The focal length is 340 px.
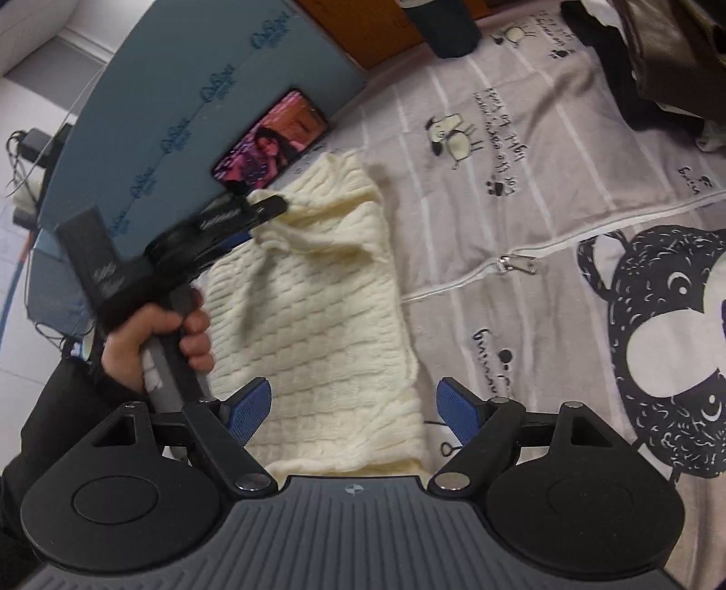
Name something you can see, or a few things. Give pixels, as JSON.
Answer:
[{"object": "black sleeve", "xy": [55, 409]}, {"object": "cream cable-knit sweater", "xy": [318, 309]}]

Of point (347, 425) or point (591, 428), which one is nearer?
point (591, 428)

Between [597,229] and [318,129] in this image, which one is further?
[318,129]

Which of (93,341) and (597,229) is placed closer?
(597,229)

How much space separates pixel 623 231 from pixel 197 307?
287mm

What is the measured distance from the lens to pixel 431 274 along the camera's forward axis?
22.2 centimetres

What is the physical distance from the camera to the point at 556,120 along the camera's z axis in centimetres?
18.9

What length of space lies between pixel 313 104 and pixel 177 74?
17.0 cm

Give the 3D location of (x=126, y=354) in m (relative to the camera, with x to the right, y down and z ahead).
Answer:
(-0.151, 0.033, 0.185)

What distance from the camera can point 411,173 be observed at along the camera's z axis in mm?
253

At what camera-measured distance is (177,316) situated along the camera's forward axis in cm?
20.9

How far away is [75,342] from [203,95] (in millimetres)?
928

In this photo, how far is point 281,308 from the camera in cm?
28.9

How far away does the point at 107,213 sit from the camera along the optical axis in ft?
1.27

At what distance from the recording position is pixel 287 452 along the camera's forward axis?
0.23 meters

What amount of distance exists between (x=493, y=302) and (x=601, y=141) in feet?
0.47

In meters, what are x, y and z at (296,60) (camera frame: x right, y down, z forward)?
(-0.067, -0.279, 0.313)

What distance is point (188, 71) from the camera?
281mm
